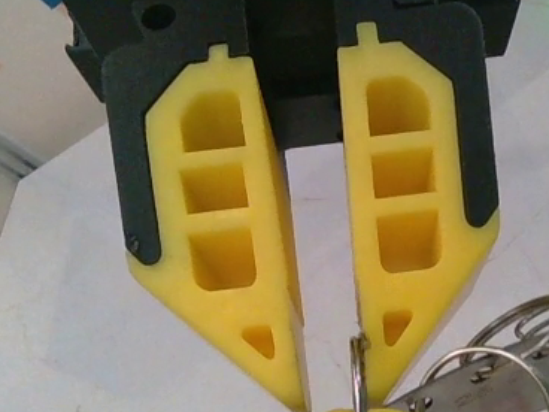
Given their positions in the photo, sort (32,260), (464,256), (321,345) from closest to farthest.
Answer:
(464,256), (321,345), (32,260)

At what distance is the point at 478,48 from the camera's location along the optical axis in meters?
0.098

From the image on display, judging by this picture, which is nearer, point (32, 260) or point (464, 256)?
point (464, 256)

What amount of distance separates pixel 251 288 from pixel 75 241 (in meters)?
0.604

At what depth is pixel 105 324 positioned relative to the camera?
54.3 cm

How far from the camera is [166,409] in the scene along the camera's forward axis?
17.13 inches

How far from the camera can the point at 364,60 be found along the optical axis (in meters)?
0.100

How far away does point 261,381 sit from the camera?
0.320 ft

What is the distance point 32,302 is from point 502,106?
513 mm

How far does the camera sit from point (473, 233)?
9.5 cm

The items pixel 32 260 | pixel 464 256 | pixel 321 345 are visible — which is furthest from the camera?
pixel 32 260

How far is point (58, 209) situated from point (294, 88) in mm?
647

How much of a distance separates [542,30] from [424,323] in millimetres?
381

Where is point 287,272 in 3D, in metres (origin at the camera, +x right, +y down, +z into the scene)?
(0.002, 0.011, 0.101)

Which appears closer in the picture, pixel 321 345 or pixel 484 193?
pixel 484 193

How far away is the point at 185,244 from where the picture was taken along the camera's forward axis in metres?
0.101

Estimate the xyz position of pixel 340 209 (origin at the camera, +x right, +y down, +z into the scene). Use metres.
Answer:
(0.050, 0.003, 0.434)

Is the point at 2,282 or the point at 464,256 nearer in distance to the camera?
the point at 464,256

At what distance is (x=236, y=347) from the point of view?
99 millimetres

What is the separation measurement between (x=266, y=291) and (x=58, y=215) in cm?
67.6

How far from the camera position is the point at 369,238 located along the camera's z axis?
0.097 m

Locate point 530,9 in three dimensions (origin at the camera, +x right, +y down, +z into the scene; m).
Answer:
(0.193, -0.149, 0.424)
